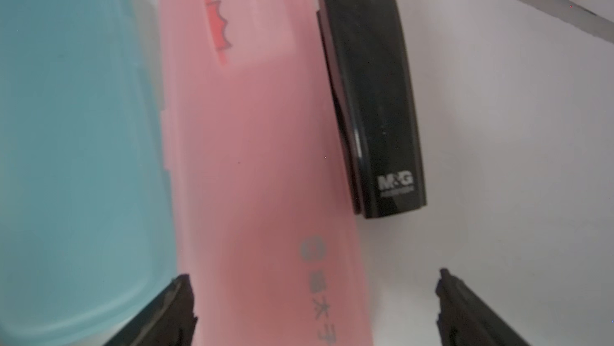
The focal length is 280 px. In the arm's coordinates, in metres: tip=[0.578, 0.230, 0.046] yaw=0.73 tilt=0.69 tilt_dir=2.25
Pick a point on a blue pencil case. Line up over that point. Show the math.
Blue pencil case: at (53, 101)
Spot straight below the gripper: (319, 276)
Error right in the picture ~ -0.123 m
Error up in the picture ~ 0.070 m
Picture right, in the arm's axes = (cos(yaw), sin(yaw)) = (cos(0.73), sin(0.73)) = (0.745, 0.667)
Picture up, in the arm's axes = (-sin(yaw), cos(yaw)) = (-0.667, 0.745)
Move = error right * picture right + error up * picture up = -0.123 * (0.745, 0.667) + 0.070 * (-0.667, 0.745) = (-0.138, -0.030) m
Goal = tip + move = (0.578, 0.230) + (-0.138, -0.030) = (0.440, 0.200) m
Length of the move = sqrt((-0.138)**2 + (-0.030)**2) = 0.141 m
Lined up before the move (within 0.02 m)? 0.141 >= 0.02, so no
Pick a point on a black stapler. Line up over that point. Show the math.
Black stapler: at (372, 78)
Spot straight below the gripper: (319, 276)
Error right in the picture ~ 0.020 m
Error up in the picture ~ 0.073 m
Picture right, in the arm's axes = (cos(yaw), sin(yaw)) = (cos(0.73), sin(0.73)) = (0.745, 0.667)
Picture up, in the arm's axes = (-sin(yaw), cos(yaw)) = (-0.667, 0.745)
Move = error right * picture right + error up * picture up = 0.020 * (0.745, 0.667) + 0.073 * (-0.667, 0.745) = (-0.034, 0.068) m
Goal = tip + move = (0.578, 0.230) + (-0.034, 0.068) = (0.544, 0.298) m
Length of the move = sqrt((-0.034)**2 + 0.068**2) = 0.076 m
Lined up before the move (within 0.02 m)? 0.076 >= 0.02, so no
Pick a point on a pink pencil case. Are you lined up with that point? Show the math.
Pink pencil case: at (256, 142)
Spot straight below the gripper: (319, 276)
Error right in the picture ~ -0.028 m
Error up in the picture ~ 0.052 m
Picture right, in the arm's axes = (cos(yaw), sin(yaw)) = (cos(0.73), sin(0.73)) = (0.745, 0.667)
Picture up, in the arm's axes = (-sin(yaw), cos(yaw)) = (-0.667, 0.745)
Move = error right * picture right + error up * picture up = -0.028 * (0.745, 0.667) + 0.052 * (-0.667, 0.745) = (-0.056, 0.020) m
Goal = tip + move = (0.578, 0.230) + (-0.056, 0.020) = (0.522, 0.250) m
Length of the move = sqrt((-0.056)**2 + 0.020**2) = 0.059 m
Lined up (within 0.02 m)? 0.059 >= 0.02, so no
